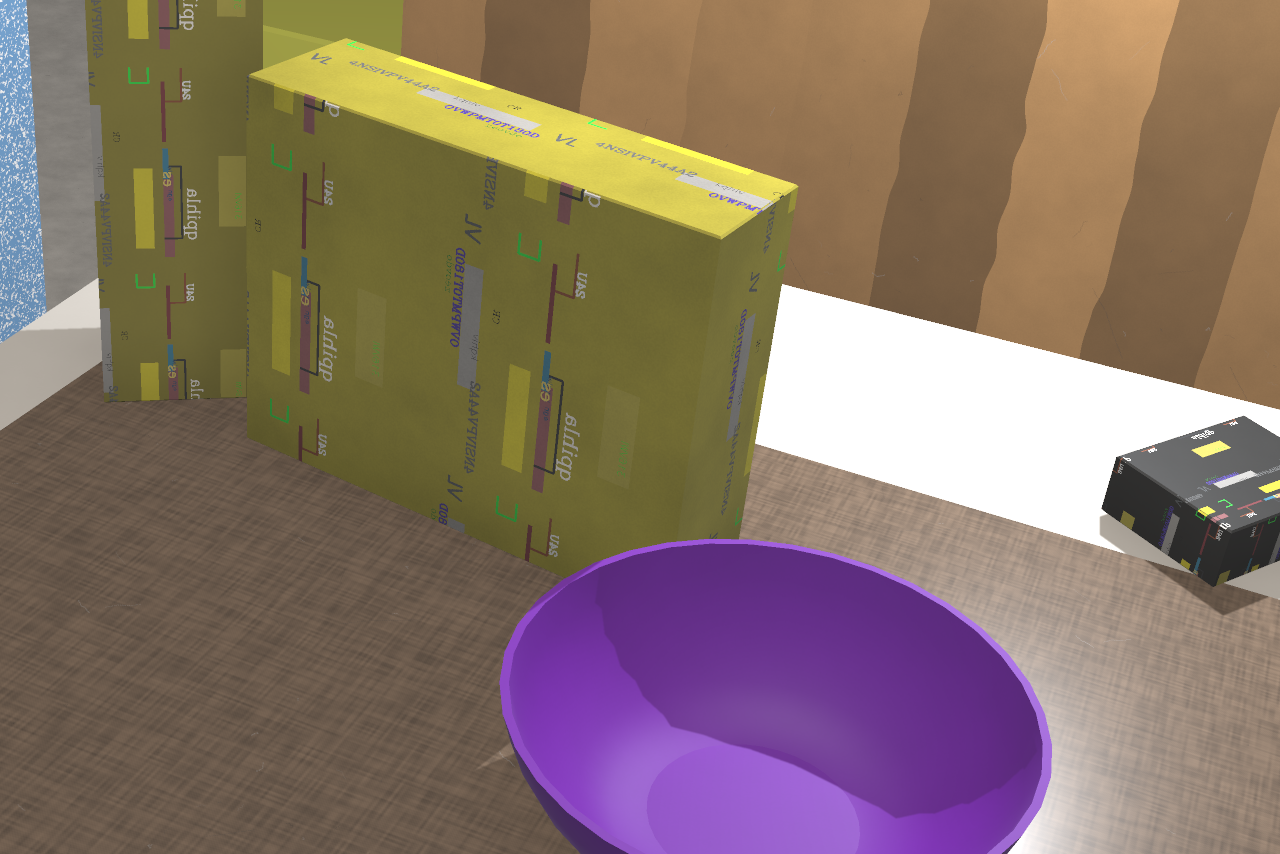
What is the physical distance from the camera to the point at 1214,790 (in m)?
0.652

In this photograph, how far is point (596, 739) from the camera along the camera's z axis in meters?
0.619

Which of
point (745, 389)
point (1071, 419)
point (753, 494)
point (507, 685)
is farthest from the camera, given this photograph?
point (1071, 419)

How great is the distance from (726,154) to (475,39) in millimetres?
181

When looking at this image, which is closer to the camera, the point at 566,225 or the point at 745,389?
the point at 566,225

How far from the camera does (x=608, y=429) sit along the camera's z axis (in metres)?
0.676

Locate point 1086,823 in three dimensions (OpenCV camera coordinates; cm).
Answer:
(15.6, 13.8, 63.0)

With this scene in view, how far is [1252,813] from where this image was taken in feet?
2.113

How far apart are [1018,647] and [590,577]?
0.189m

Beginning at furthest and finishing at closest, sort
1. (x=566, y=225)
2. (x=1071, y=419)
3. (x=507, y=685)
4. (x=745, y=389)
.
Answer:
1. (x=1071, y=419)
2. (x=745, y=389)
3. (x=566, y=225)
4. (x=507, y=685)

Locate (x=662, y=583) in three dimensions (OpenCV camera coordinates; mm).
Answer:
(8, 56, 650)

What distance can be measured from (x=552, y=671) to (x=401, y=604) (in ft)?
0.331

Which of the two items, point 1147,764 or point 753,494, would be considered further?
point 753,494

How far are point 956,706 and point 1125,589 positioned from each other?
0.534 ft

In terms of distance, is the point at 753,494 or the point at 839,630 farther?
the point at 753,494

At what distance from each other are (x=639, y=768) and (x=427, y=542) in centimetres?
15.5

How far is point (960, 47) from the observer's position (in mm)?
1074

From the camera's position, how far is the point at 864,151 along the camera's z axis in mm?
1124

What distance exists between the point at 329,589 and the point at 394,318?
0.355 feet

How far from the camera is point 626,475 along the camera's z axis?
0.680 meters

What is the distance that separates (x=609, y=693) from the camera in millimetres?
633

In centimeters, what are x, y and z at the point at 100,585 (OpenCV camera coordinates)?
(-20.4, 6.0, 68.2)

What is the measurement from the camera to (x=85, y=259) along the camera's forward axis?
9.122 ft
